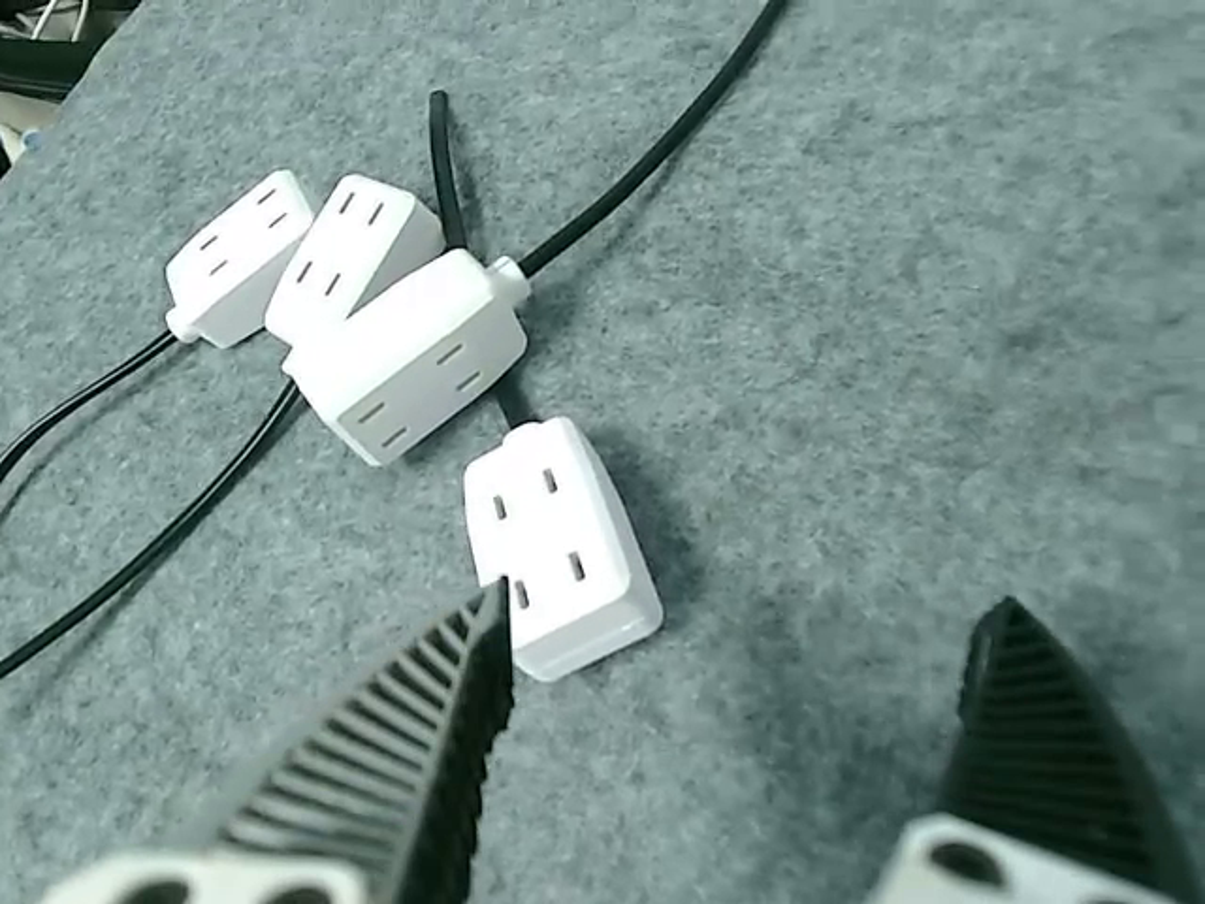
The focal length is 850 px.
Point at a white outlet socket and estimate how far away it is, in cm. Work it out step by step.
Location: (562, 547)
Opposite edges: (504, 440), (602, 656)
Apparent size = √((602 - 504)² + (656 - 440)²) = 237 px
Real size ≈ 4.6 cm
Depth = focal length × real size / apparent size = 850 × 4.6 / 237 = 16.5 cm
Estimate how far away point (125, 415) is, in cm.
24.4
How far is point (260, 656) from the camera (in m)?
0.195
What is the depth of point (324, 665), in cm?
18.8
